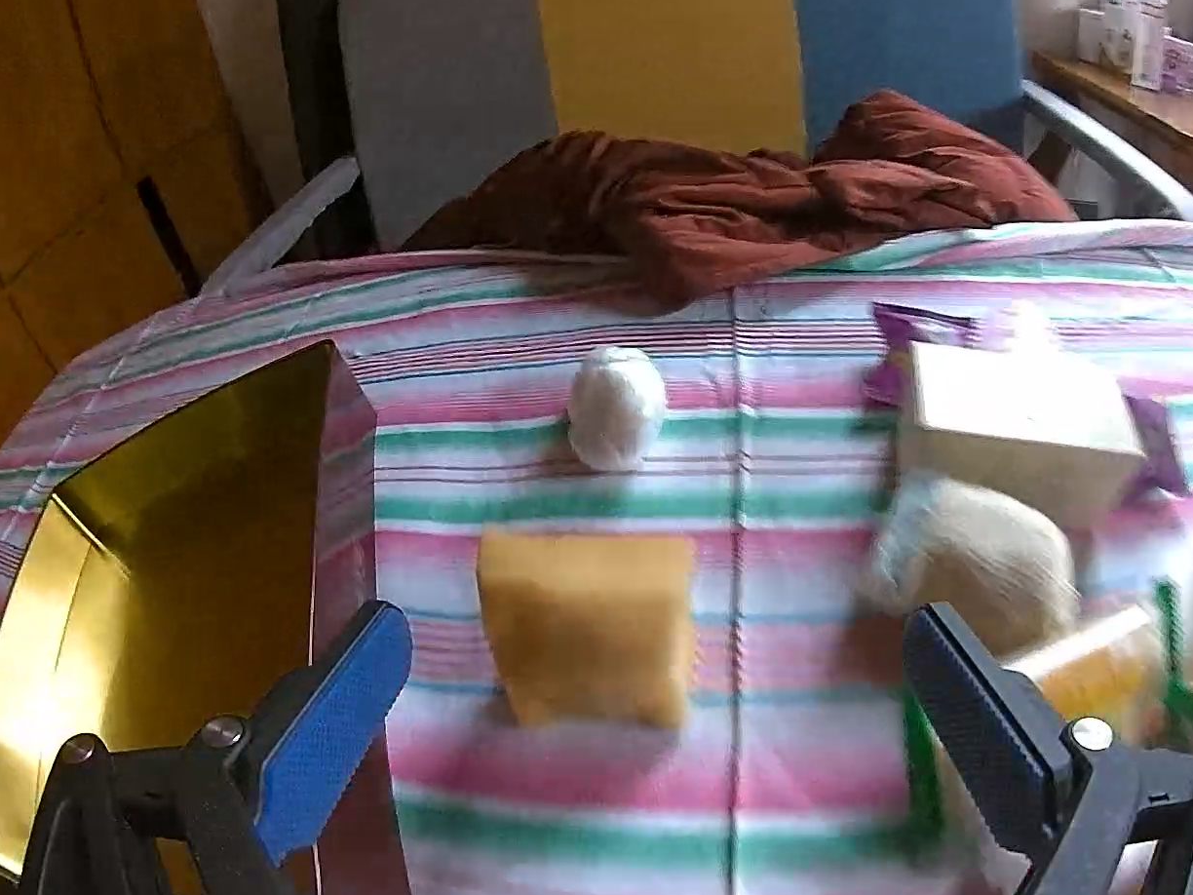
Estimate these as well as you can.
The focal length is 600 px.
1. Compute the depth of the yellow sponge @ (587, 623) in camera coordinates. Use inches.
Roughly 5.8 inches from the viewpoint.
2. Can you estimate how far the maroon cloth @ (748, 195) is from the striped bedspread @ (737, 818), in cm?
Roughly 33.5 centimetres.
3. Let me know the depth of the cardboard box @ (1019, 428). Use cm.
That's 19.1 centimetres.
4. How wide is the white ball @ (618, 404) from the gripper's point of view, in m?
Something like 0.044 metres.
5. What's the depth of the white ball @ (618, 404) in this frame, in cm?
The depth is 24.9 centimetres.
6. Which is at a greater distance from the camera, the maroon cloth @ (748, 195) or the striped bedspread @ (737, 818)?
The maroon cloth lies farther out.
